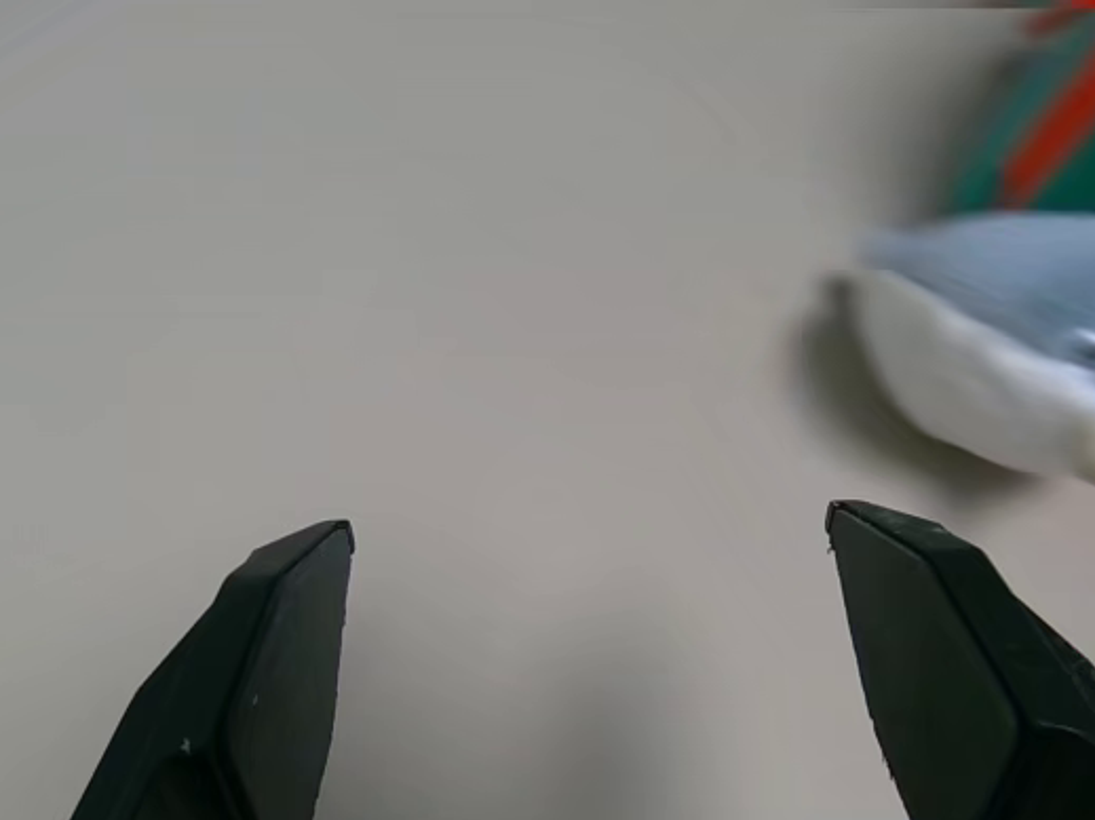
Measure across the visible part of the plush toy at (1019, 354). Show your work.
Physical size ≈ 6.6 cm
Edges: (1000, 462), (1046, 214)
Size in the image = sqrt((1046 - 1000)^2 + (462 - 214)^2) = 252 px
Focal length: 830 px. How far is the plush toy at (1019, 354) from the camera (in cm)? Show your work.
Depth = focal length * physical size / size in the image = 830 * 6.6 / 252 = 21.7 cm
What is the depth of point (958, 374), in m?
0.213
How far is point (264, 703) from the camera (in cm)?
8.7
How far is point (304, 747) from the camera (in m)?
0.098
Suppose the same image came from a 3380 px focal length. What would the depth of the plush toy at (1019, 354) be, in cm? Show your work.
Depth = focal length * physical size / size in the image = 3380 * 6.6 / 252 = 88.5 cm
